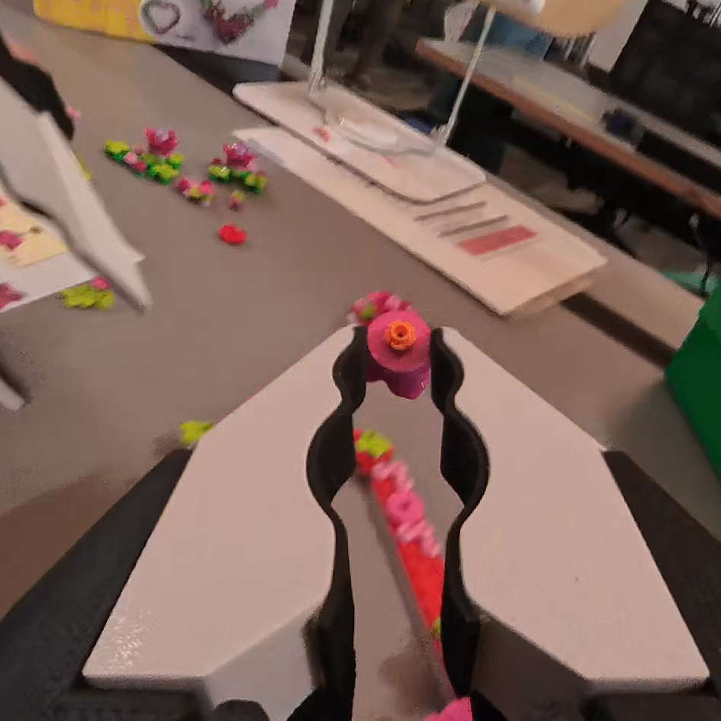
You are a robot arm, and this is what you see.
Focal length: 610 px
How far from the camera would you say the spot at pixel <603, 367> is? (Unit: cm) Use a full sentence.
Measured from the camera, the spot at pixel <603, 367> is 41cm away.
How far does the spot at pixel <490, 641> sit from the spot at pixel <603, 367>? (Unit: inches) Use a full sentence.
Measured in 3D, the distance from the spot at pixel <603, 367> to the spot at pixel <490, 641> is 15in.
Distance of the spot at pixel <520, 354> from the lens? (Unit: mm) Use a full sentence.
In camera coordinates, the spot at pixel <520, 354> has a depth of 393mm.
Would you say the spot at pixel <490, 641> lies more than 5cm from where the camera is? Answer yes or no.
yes
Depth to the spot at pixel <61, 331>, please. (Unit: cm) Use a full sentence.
In camera coordinates, the spot at pixel <61, 331> has a depth of 29cm.
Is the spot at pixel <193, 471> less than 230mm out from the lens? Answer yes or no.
yes
